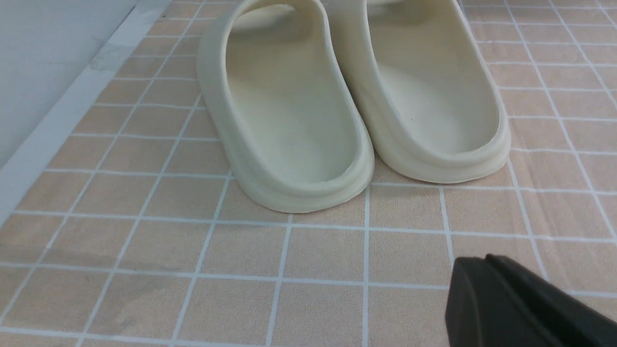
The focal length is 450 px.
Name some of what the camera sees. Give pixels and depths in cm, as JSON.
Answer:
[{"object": "cream slides", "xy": [359, 98], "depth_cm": 33.7}]

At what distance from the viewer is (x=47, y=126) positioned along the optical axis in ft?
1.199

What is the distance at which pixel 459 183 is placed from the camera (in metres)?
0.298

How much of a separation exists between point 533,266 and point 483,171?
0.066 meters

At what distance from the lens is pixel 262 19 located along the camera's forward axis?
38.4 cm

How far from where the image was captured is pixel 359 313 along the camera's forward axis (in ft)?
0.765

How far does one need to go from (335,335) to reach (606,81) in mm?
320

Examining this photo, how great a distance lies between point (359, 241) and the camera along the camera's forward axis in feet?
0.875

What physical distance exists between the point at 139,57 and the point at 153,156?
15.5cm

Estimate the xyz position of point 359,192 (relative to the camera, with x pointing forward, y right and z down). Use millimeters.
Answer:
(281, 32, 12)

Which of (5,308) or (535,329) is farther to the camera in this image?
(5,308)

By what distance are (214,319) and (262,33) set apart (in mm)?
247

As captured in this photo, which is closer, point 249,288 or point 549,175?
point 249,288

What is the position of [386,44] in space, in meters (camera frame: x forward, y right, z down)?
(0.390, 0.067, -0.111)

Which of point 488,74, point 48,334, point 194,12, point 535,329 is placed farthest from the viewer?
point 194,12

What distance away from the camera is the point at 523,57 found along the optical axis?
1.340 ft

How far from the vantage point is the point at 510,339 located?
0.274 feet

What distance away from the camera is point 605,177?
0.972ft
